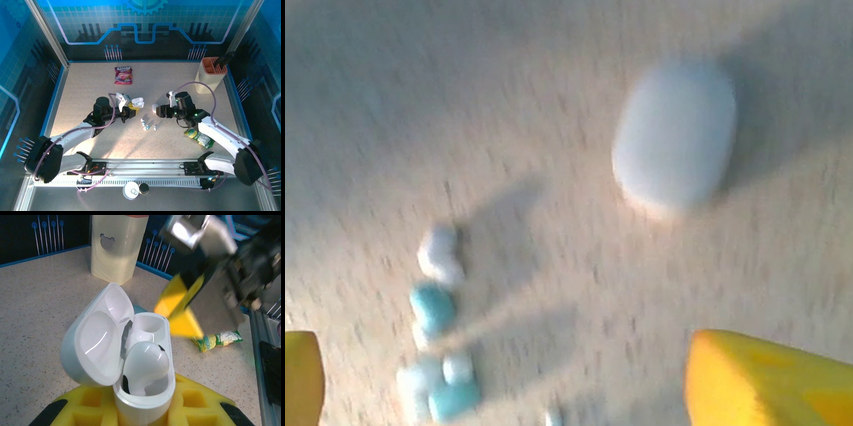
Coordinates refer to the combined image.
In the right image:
[INFO] the white pebble-shaped case seen at x=674, y=135 offset from the gripper tips along pointing direction: 12.2 cm
[INFO] the white pebble-shaped case seen at x=674, y=135 left or right of hand: Right
